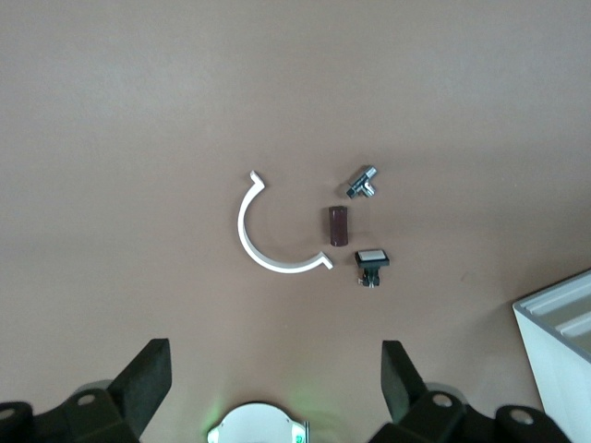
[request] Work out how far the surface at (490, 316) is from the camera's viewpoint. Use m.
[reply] about 0.66 m
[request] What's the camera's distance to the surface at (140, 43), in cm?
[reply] about 49 cm
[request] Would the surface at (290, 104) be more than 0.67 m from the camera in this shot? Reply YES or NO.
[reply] NO
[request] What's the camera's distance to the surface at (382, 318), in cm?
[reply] about 65 cm
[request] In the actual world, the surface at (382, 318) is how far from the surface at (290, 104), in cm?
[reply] about 40 cm
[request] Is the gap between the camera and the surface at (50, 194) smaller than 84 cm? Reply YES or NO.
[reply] YES
